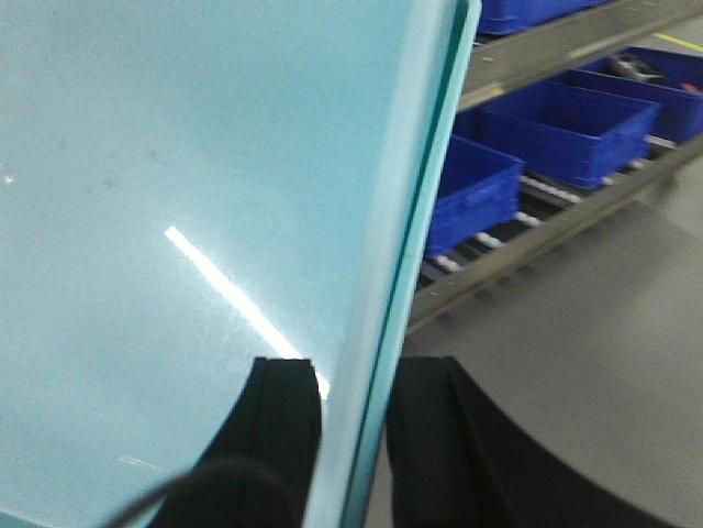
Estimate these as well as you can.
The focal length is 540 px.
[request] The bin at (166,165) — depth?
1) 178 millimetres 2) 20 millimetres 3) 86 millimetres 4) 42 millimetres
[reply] 1
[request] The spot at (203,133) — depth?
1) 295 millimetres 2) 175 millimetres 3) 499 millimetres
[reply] 2
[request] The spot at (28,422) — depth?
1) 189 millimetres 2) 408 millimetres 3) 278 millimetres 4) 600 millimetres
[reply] 1
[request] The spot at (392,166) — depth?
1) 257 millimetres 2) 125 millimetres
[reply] 2
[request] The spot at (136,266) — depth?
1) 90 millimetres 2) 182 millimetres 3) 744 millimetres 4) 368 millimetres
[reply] 2
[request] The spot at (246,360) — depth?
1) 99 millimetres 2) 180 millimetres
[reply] 2
